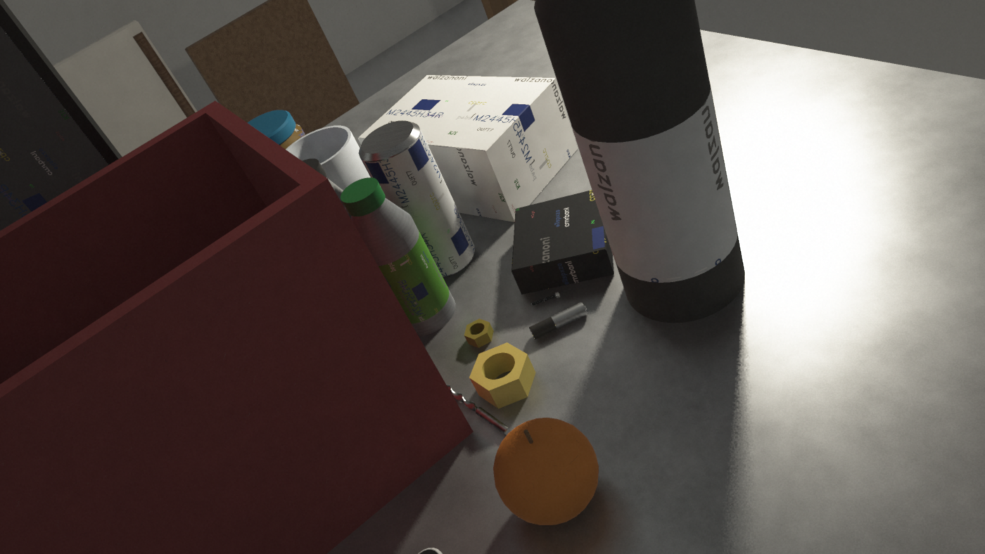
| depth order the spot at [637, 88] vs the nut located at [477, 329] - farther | nut located at [477, 329] |
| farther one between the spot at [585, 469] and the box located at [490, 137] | box located at [490, 137] |
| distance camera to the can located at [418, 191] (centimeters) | 62.5 |
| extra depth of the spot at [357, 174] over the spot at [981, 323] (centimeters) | 24.5 |
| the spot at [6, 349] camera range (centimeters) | 53.1 |
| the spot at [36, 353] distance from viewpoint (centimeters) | 54.3 |
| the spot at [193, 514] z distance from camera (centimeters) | 44.1 |
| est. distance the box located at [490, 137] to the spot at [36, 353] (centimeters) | 38.2 |
